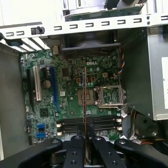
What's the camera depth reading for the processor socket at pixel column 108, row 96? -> ~14.0 in
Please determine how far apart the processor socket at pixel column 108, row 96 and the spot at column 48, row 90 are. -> ~6.1 in
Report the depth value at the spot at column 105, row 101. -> ~14.0 in
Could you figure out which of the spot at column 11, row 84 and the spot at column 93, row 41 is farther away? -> the spot at column 11, row 84
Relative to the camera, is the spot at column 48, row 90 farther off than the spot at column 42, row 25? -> yep
